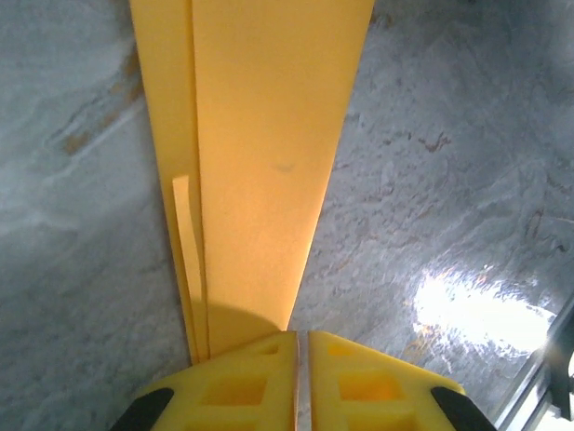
Looking at the bench near <458, 177> and the spot at <282, 194>, the camera sits closer to the spot at <282, 194>.
The estimated distance from the bench near <458, 177> to the spot at <154, 202> is 0.099 metres.
Looking through the camera, the spot at <154, 202> is about 0.068 metres away.
In this photo, of the spot at <186, 86> and the spot at <352, 201>, the one closer to the camera is the spot at <186, 86>.
The image puts the spot at <437, 298> at a depth of 0.130 metres.
Measured from the camera, the spot at <266, 367> is 0.072 metres away.
The range from the camera to the spot at <190, 78> is 0.065 metres.
